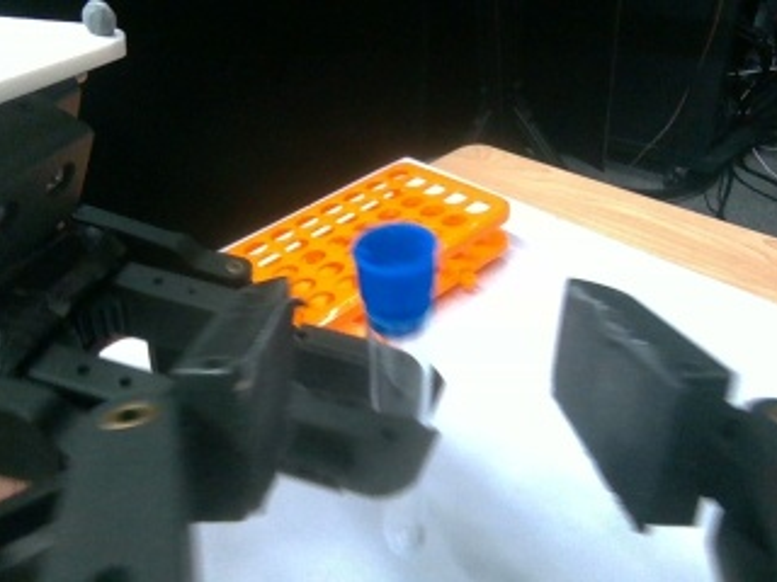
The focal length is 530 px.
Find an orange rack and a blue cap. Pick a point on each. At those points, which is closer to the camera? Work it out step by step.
Orange rack: at (299, 248), depth ~ 37.7 cm
Blue cap: at (394, 248), depth ~ 10.2 cm
Comparison: 10.2 < 37.7
Answer: blue cap
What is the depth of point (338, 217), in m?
0.40
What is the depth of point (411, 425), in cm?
11.8
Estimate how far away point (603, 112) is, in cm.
140.1
